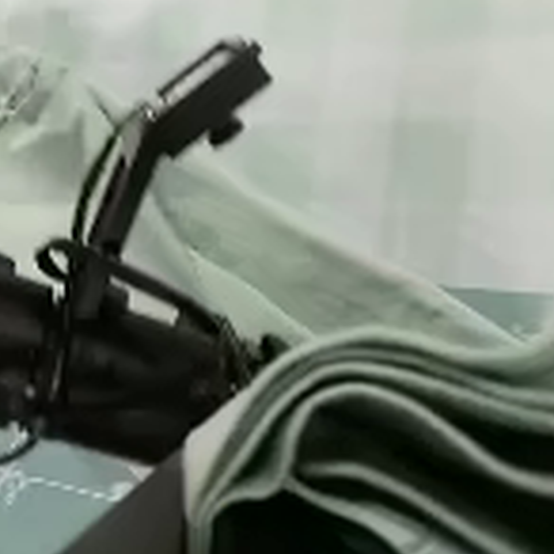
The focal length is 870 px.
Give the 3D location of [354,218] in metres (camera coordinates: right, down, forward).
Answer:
(0.038, -0.029, 0.437)

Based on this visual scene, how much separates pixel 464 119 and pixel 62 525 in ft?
0.987

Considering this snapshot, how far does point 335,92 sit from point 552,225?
0.128 m

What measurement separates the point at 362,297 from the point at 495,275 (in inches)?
2.39

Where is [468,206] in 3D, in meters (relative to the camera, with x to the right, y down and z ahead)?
(0.088, -0.032, 0.414)

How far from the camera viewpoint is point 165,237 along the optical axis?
0.450 metres

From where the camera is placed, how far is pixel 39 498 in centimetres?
48.3

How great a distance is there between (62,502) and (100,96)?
236 millimetres

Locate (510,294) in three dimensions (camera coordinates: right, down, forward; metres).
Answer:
(0.104, 0.008, 0.400)

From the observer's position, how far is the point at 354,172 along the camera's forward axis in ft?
1.447

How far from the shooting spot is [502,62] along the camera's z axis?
0.416 m

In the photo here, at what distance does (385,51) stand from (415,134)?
0.155 ft

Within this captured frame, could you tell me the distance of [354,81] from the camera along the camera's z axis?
448mm

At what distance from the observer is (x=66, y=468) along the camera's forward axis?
48.1cm

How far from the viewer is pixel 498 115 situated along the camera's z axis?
41.4cm

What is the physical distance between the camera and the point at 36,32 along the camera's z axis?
55.2 cm

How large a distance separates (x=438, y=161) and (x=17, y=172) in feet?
0.820

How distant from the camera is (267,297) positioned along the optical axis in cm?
43.6
